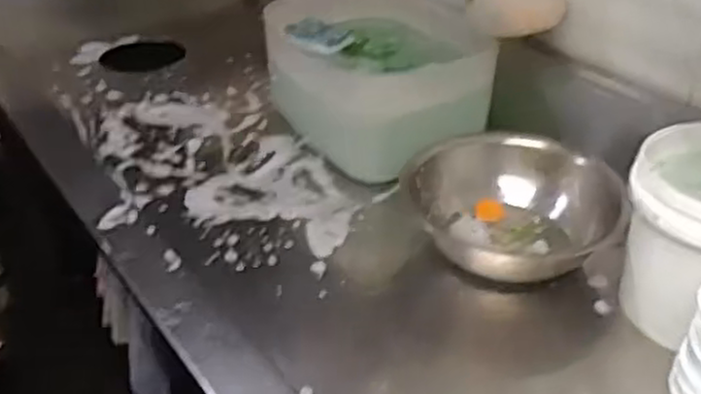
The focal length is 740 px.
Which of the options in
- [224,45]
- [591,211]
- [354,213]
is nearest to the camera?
[591,211]

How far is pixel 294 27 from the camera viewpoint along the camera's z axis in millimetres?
1281

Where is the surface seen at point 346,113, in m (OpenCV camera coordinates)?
(-0.007, -0.129, 1.133)

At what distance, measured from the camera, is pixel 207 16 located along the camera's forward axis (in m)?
1.761

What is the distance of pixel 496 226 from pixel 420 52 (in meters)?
0.374

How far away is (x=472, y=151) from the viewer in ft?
3.376

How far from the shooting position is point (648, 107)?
106.5 cm

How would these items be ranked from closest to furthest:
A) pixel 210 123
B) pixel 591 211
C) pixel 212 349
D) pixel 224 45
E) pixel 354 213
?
pixel 212 349 → pixel 591 211 → pixel 354 213 → pixel 210 123 → pixel 224 45

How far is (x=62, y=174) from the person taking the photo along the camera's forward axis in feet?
3.757

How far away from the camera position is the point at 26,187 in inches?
63.73

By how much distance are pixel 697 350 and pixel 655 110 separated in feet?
1.483

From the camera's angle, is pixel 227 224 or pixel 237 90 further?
pixel 237 90

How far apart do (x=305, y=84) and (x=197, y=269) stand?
35.2 centimetres

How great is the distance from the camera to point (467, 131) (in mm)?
1204

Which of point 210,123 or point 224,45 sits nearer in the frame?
point 210,123

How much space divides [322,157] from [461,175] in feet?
0.877

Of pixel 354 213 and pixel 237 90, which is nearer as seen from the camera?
pixel 354 213

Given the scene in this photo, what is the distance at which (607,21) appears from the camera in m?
1.058

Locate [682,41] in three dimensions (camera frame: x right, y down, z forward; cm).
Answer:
(45.2, -21.2, 100.4)

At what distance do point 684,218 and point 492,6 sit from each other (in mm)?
463

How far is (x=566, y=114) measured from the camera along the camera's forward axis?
3.763 ft

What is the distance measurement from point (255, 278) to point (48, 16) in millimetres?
1033

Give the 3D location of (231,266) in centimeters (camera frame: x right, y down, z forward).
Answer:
(-15.8, 9.2, 99.1)
